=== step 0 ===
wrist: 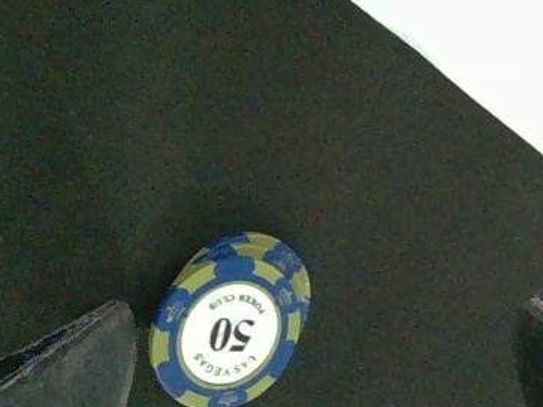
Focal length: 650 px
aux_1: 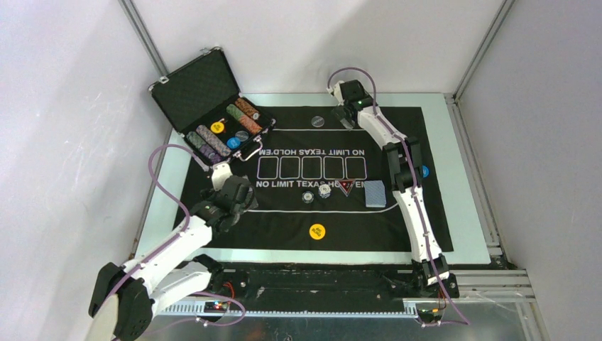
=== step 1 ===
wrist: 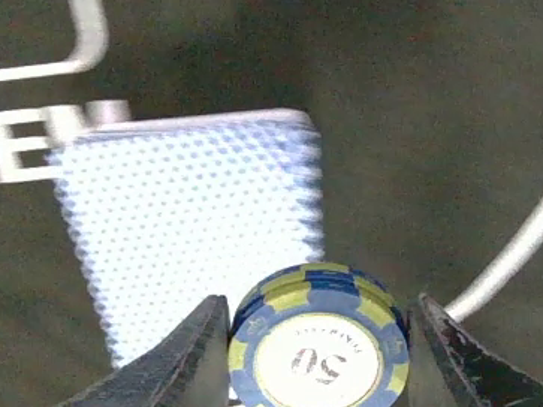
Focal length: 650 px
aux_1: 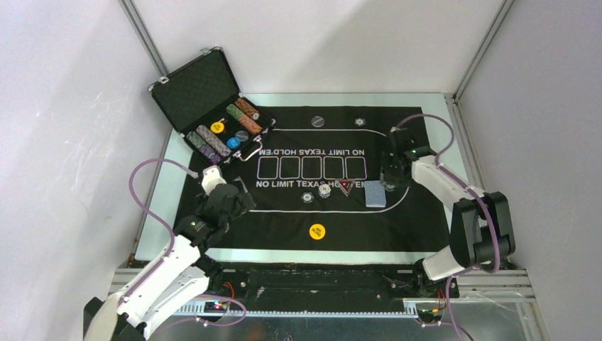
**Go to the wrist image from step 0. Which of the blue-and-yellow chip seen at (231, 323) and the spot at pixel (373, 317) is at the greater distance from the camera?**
the spot at pixel (373, 317)

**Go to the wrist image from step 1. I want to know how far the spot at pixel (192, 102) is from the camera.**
approx. 7.5 inches

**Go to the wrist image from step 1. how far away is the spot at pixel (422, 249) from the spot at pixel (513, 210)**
approx. 1.2 inches

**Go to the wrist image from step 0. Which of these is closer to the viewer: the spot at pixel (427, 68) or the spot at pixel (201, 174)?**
the spot at pixel (201, 174)

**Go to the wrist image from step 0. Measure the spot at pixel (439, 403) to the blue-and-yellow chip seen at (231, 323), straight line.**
approx. 3.9 inches

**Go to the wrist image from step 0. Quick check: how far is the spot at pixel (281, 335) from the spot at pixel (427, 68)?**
approx. 3.4 inches

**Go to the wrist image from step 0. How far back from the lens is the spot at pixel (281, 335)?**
approx. 6.7 inches

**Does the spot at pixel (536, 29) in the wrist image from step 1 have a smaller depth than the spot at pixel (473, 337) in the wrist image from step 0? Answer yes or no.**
yes

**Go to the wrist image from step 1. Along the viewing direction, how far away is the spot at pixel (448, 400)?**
approx. 3.7 inches

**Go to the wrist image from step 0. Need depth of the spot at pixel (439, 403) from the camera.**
approx. 8.7 inches

